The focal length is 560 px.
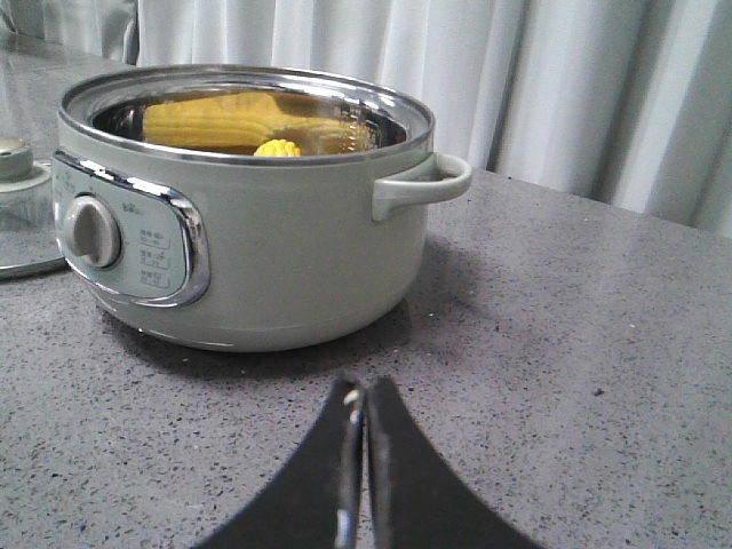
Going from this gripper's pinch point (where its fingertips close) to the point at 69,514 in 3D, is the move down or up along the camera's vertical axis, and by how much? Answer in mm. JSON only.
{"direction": "down", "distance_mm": 78}

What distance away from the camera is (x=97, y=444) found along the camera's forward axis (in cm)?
28.1

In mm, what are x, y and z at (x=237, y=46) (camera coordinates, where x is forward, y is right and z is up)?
(905, -214, 347)

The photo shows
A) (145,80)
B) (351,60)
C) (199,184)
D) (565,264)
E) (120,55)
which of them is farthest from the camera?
(120,55)

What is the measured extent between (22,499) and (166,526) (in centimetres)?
6.7

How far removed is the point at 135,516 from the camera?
0.248 meters

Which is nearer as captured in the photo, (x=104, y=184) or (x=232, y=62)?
(x=104, y=184)

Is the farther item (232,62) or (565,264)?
(232,62)

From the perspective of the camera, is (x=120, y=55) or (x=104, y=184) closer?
(x=104, y=184)

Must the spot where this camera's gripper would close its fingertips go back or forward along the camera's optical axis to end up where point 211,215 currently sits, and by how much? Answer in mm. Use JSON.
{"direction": "forward", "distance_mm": 164}

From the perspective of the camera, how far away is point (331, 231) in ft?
0.979

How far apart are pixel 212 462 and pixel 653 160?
0.552 metres

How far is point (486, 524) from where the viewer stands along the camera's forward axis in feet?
0.216

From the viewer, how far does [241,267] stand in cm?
29.3

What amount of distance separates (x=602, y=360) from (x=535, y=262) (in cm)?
13.8

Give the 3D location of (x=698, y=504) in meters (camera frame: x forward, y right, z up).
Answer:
(0.285, 0.166, -0.122)

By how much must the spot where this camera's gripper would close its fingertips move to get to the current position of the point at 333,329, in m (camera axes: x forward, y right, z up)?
(0.217, -0.023, -0.009)

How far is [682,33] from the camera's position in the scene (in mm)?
558

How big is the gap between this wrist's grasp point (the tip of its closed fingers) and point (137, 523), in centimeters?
18.3

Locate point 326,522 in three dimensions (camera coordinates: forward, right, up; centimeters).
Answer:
(6.6, -0.5, -3.0)

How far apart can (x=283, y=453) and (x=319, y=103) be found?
0.956 ft

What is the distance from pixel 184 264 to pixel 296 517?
0.243 metres

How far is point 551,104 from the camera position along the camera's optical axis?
64.3 centimetres

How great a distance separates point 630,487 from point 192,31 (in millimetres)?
953

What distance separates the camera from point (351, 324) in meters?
0.341

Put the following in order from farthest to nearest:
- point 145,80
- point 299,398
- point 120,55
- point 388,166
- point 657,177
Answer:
1. point 120,55
2. point 657,177
3. point 145,80
4. point 299,398
5. point 388,166

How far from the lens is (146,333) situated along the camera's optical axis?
33.5 centimetres
